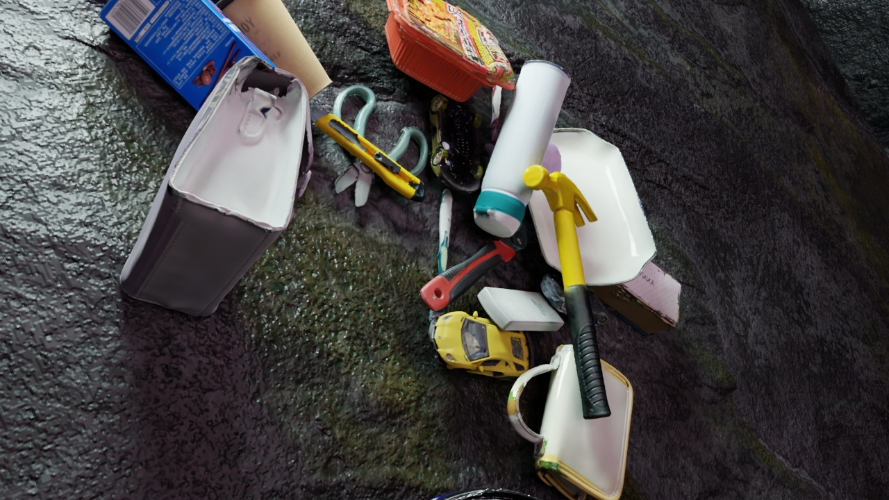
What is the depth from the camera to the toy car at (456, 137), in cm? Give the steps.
Edge pixels: (457, 101), (459, 191)
Physical size across the line of sight ~ 11.7 cm
Size in the image = sqrt((459 - 457)**2 + (191 - 101)**2) = 90 px
Focal length ~ 640 px
Depth = focal length * physical size / size in the image = 640 * 11.7 / 90 = 83.2 cm
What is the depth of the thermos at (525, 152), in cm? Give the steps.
Edge pixels: (550, 62), (490, 234)
Physical size across the line of sight ~ 23.3 cm
Size in the image = sqrt((550 - 490)**2 + (234 - 62)**2) = 182 px
Depth = focal length * physical size / size in the image = 640 * 23.3 / 182 = 81.9 cm
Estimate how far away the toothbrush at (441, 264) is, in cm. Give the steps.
Edge pixels: (448, 188), (435, 323)
Physical size across the line of sight ~ 16.3 cm
Size in the image = sqrt((448 - 435)**2 + (323 - 188)**2) = 136 px
Depth = focal length * physical size / size in the image = 640 * 16.3 / 136 = 76.7 cm
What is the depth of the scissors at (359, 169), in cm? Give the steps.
Edge pixels: (359, 84), (359, 206)
Physical size across the line of sight ~ 14.6 cm
Size in the image = 206 - 84 = 122 px
Depth = focal length * physical size / size in the image = 640 * 14.6 / 122 = 76.6 cm
